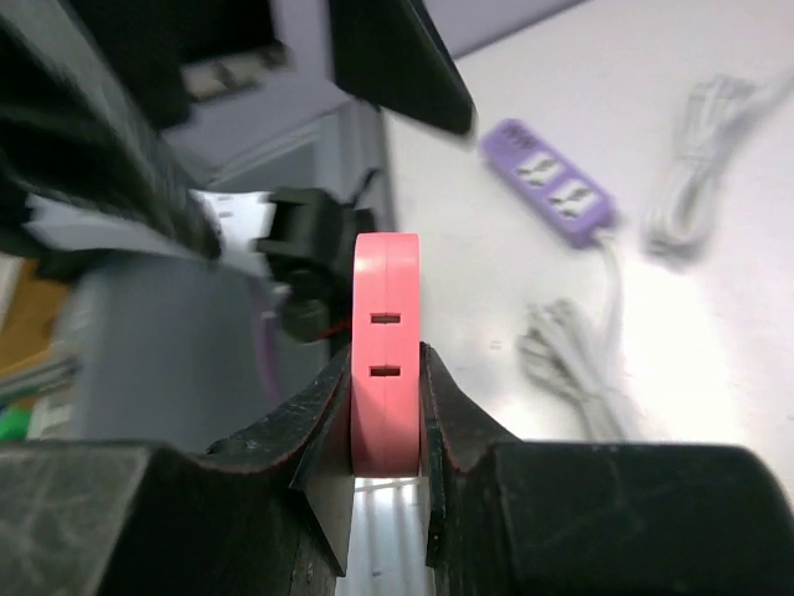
### Relative to the camera, what is the 3D location of the lilac power strip? Give three values in mm along the axes x right, y down, z forward.
(135, -103, 459)

### Write the position of the plug relative to the camera as x, y, z, in mm, using the axes x right, y down, z forward.
(-5, -2, 122)

